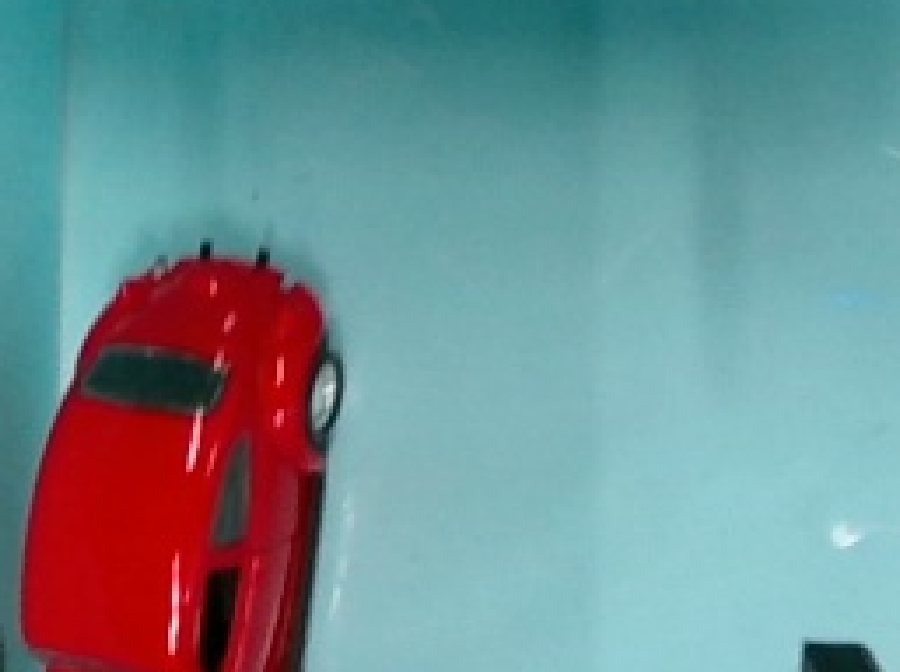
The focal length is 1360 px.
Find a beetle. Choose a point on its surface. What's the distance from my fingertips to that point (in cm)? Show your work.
Where the fingertips would meet: at (412, 670), depth ≈ 16.4 cm
Beetle: at (180, 551), depth ≈ 22.4 cm
Ahead = object depth − fingertip depth = 22.4 − 16.4 = 6.0 cm
Right of the fingertips ≈ -4.2 cm
Down from the fingertips ≈ 0.2 cm
Distance = √(ahead² + right² + down²) = √(6.0² + (-4.2)² + 0.2²) = 7.3 cm
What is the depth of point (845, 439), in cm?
23.9
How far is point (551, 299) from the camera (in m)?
0.252
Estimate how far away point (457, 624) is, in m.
0.253
